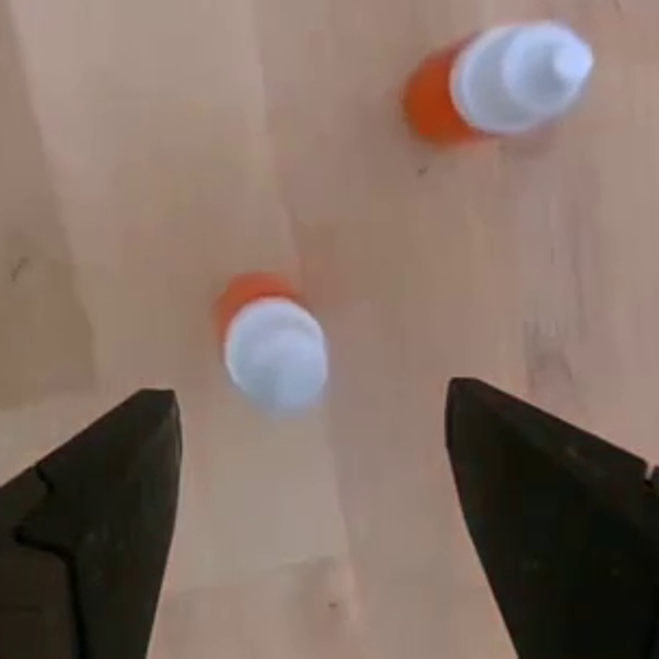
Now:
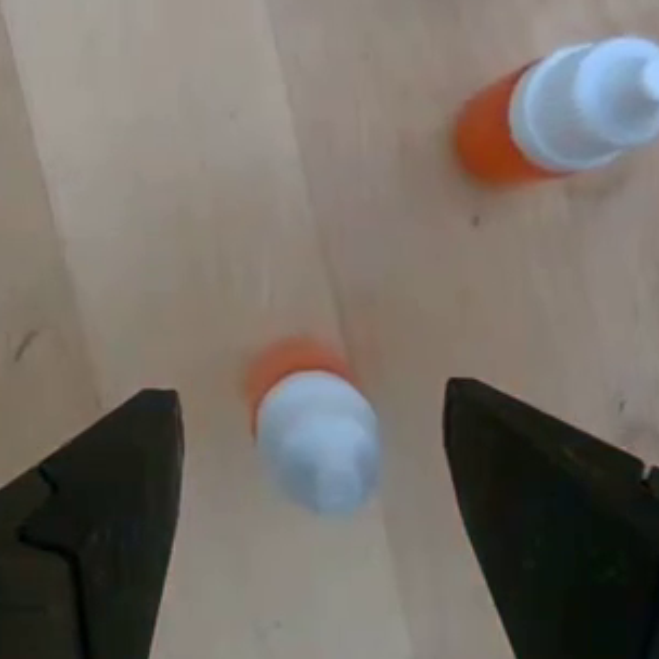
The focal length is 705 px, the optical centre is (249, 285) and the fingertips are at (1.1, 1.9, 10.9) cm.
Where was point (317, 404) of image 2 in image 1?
[277, 327]
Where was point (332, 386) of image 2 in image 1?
[290, 311]
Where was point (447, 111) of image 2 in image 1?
[400, 74]
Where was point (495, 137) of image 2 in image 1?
[438, 101]
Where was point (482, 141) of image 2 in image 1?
[427, 105]
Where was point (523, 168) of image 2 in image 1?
[461, 128]
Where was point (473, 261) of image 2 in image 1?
[418, 206]
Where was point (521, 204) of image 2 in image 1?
[461, 159]
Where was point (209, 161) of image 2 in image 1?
[186, 111]
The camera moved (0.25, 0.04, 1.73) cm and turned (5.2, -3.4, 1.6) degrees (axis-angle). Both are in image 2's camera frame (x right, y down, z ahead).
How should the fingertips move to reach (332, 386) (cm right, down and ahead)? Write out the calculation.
Match in image 1: (290, 311)
Lens distortion: small
With the camera's turn undone = (290, 311) rotated by (-5.2, 3.4, -1.6) degrees = (334, 374)
Disparity in y = 374 − 386 = -12 px
Pixels from centre = 374 − 285 = 89 px
Depth = (focal length × move down − pixels from centre × move ahead) ÷ disparity = (705 × 0.04 − 89 × 1.73) ÷ (-12) = (28.2 − 153.97) ÷ (-12) = -125.77 ÷ (-12) = 10.5 cm
Right of the camera = (x − centre x) × depth ÷ focal length = (332 − 249) × 10.5 ÷ 705 = 1.2 cm
Down from the camera = (y − centre y) × depth ÷ focal length = (386 − 285) × 10.5 ÷ 705 = 1.5 cm
From the fingertips = (right, down, depth) − fingertips = (1.2, 1.5, 10.5) − (1.1, 1.9, 10.9) = (0.1, -0.4, -0.4) cm
Between the fingers? yes
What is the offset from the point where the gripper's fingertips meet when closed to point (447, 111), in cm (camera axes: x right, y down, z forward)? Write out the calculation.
Match in image 1: (400, 74)
Lens distortion: small
With the camera's turn undone = (400, 74) rotated by (-5.2, 3.4, -1.6) degrees = (435, 135)
Disparity in y = 135 − 111 = 24 px
Pixels from centre = 135 − 285 = -150 px
Depth = (focal length × move down − pixels from centre × move ahead) ÷ disparity = (705 × 0.04 − (-150) × 1.73) ÷ 24 = (28.2 − (-259.5)) ÷ 24 = 287.7 ÷ 24 = 12.0 cm
Right of the camera = (x − centre x) × depth ÷ focal length = (447 − 249) × 12.0 ÷ 705 = 3.4 cm
Down from the camera = (y − centre y) × depth ÷ focal length = (111 − 285) × 12.0 ÷ 705 = -3.0 cm
From the fingertips = (right, down, depth) − fingertips = (3.4, -3.0, 12.0) − (1.1, 1.9, 10.9) = (2.3, -4.9, 1.1) cm
Between the fingers? no
